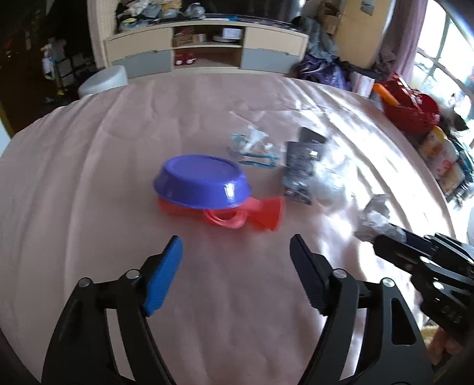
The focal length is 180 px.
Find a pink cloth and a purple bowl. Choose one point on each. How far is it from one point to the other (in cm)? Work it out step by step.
Pink cloth: pixel (237, 320), depth ≈ 10.2 cm
Purple bowl: pixel (201, 182), depth ≈ 10.9 cm
Offset in the image plane ≈ 9.6 cm
Depth offset = 10.9 - 10.2 = 0.7 cm
Straight-line distance = √(offset in the image plane² + depth offset²) = √(9.6² + 0.7²) = 9.6 cm
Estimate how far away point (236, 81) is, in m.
0.29
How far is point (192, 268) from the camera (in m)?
0.12
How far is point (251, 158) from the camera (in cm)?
18.3
